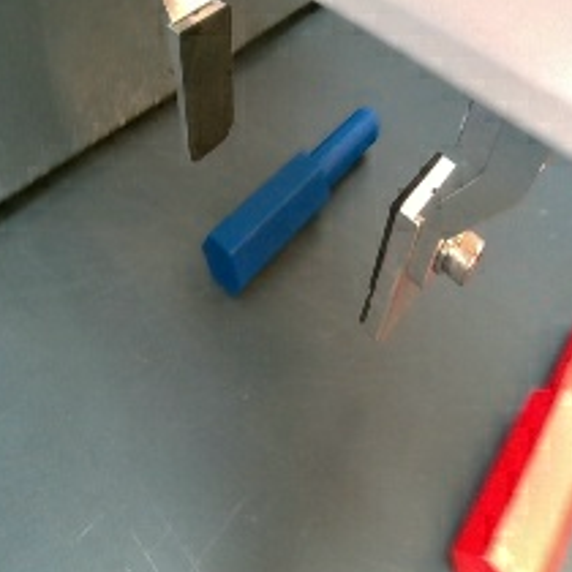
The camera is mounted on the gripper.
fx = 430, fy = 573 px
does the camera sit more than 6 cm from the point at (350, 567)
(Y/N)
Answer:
Y
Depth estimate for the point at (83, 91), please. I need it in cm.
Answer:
approximately 19.6 cm
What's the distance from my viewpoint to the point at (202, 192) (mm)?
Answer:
approximately 200 mm
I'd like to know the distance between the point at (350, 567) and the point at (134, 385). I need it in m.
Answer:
approximately 0.085 m
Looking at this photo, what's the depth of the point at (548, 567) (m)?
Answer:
approximately 0.115 m
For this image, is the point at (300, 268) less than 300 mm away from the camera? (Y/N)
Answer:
Y
